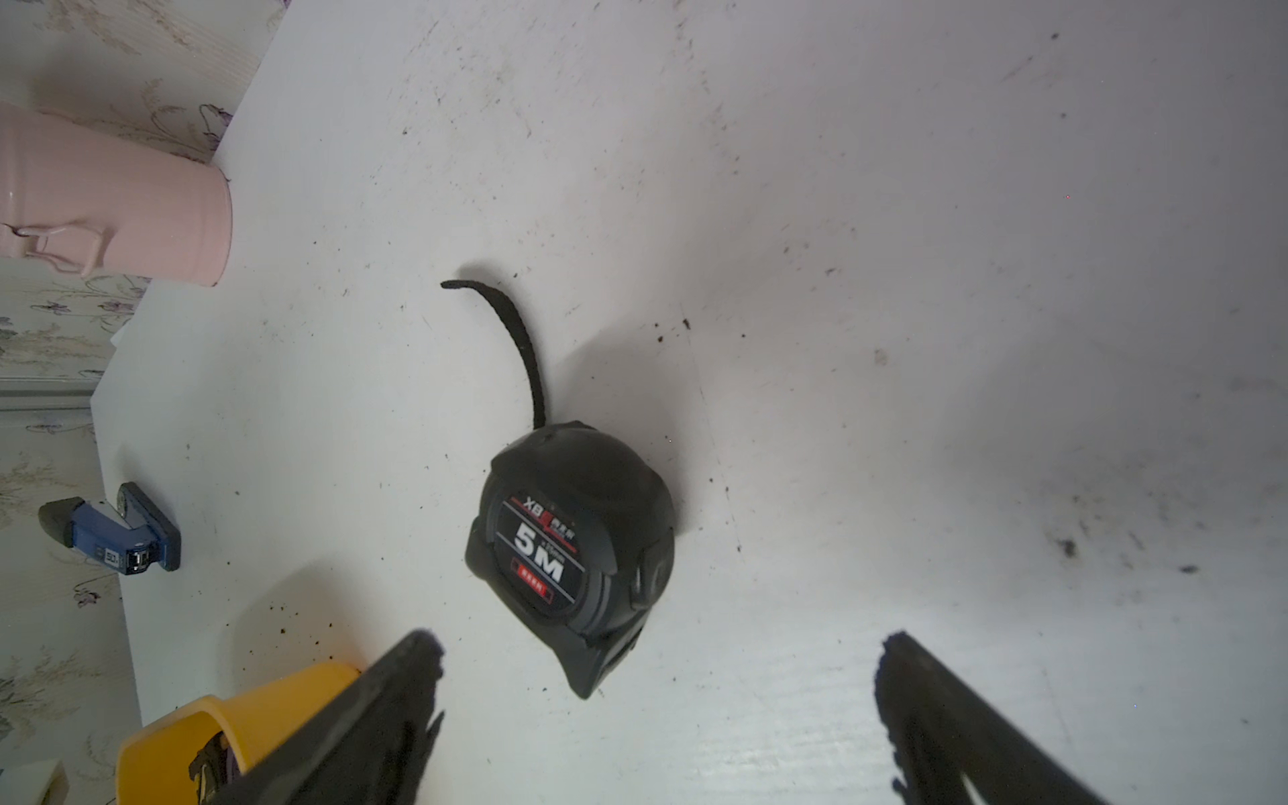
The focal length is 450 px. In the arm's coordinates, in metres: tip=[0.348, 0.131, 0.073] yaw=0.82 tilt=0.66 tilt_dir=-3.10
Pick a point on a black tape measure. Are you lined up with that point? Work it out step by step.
Black tape measure: at (570, 549)
Where the gripper would land, going straight down: (746, 555)
Gap right in the picture ~ -0.043 m
Gap up in the picture ~ 0.006 m
Picture right, in the arm's axes = (cos(yaw), sin(yaw)) = (cos(0.82), sin(0.82)) = (0.682, 0.731)
Picture up, in the arm's axes = (-sin(yaw), cos(yaw)) = (-0.731, 0.682)
Move = gap right * picture right + gap up * picture up = -0.043 * (0.682, 0.731) + 0.006 * (-0.731, 0.682) = (-0.034, -0.027) m
Target = tip + move = (0.348, 0.131) + (-0.034, -0.027) = (0.314, 0.104) m
Distance to move = sqrt((-0.034)**2 + (-0.027)**2) = 0.043 m
Lined up (within 0.02 m)? 0.043 >= 0.02, so no
